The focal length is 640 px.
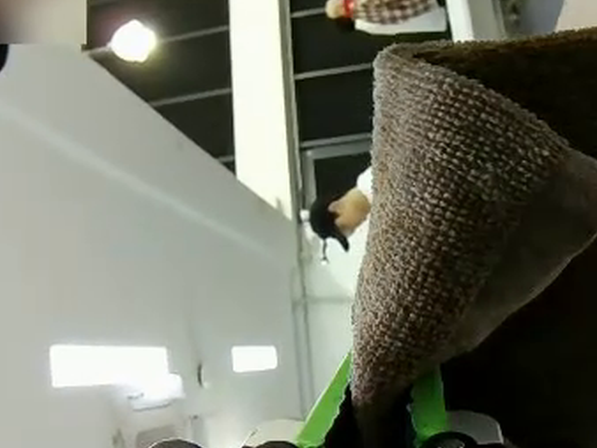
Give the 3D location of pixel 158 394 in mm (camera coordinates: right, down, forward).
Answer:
(-755, 908, 3315)

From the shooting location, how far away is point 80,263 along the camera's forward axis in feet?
9.266

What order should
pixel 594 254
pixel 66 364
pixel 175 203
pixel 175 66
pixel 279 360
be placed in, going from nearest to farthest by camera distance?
1. pixel 594 254
2. pixel 66 364
3. pixel 175 203
4. pixel 279 360
5. pixel 175 66

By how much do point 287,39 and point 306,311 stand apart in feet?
8.688

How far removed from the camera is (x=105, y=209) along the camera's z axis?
309.5 cm

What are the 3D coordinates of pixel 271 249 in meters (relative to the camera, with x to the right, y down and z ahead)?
(-0.242, 0.226, 5.658)

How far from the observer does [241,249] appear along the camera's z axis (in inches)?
192.52

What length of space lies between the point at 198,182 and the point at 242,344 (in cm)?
120.8

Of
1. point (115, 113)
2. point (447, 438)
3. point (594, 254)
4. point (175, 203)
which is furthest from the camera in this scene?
point (175, 203)

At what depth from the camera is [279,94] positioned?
19.698 ft

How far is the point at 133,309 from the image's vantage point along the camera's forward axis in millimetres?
3221

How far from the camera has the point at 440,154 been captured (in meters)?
0.110

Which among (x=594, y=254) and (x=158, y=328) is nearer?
(x=594, y=254)

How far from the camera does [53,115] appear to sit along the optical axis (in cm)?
275.4

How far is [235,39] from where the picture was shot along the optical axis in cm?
602.2

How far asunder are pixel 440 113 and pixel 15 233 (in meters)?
2.569

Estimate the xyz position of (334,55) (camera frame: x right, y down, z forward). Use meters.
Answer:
(0.346, -1.671, 6.253)

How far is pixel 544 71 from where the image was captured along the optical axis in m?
0.118

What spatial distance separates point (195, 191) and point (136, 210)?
0.834m

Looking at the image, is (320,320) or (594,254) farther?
(320,320)

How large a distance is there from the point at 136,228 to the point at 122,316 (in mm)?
517

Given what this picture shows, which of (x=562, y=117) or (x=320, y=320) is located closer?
(x=562, y=117)

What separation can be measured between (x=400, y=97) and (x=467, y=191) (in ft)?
0.072
